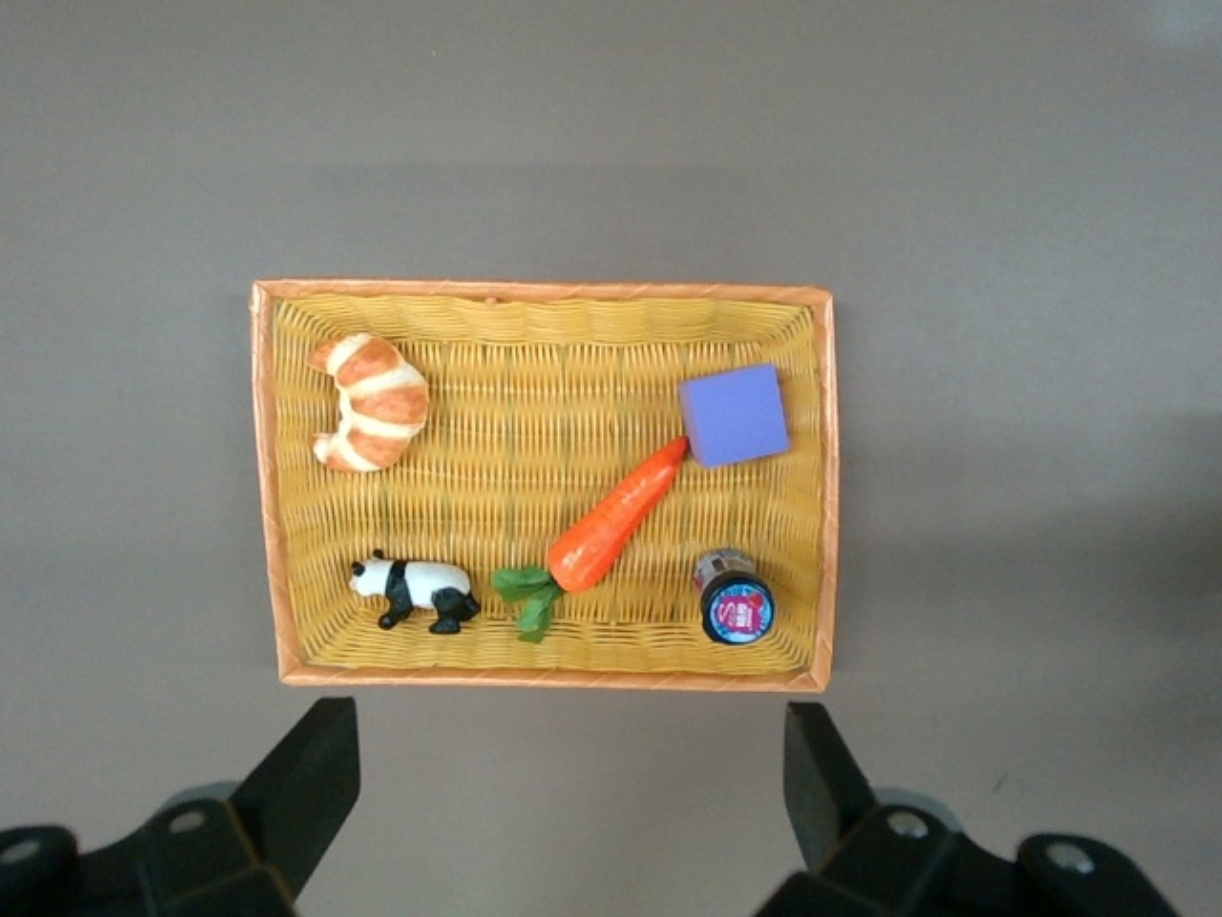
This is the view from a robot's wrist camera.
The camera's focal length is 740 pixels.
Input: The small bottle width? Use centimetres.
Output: 4.6
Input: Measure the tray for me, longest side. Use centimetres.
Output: 39.7
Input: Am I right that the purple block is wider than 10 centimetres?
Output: No
